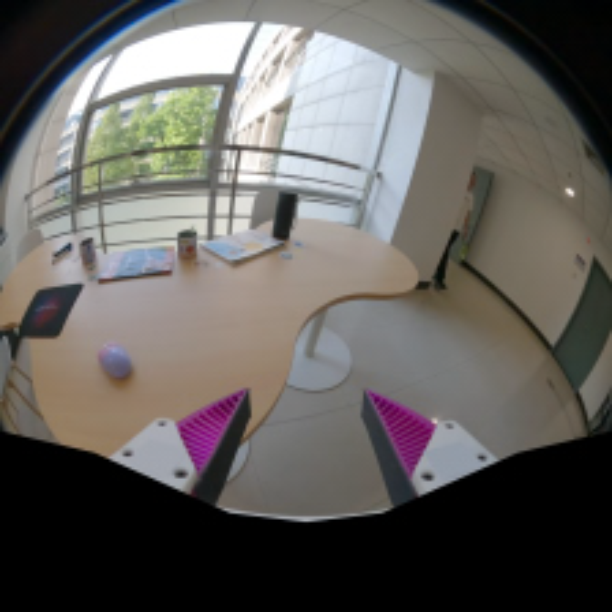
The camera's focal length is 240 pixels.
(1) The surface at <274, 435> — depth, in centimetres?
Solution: 103.7 centimetres
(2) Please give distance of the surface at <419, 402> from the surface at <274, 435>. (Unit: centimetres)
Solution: 92.6 centimetres
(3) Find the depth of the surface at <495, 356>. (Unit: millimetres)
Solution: 1858 millimetres
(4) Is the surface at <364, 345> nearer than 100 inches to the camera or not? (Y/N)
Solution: Y
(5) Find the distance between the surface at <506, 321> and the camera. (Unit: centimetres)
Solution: 263.6 centimetres
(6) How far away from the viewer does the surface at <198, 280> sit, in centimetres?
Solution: 64.7 centimetres
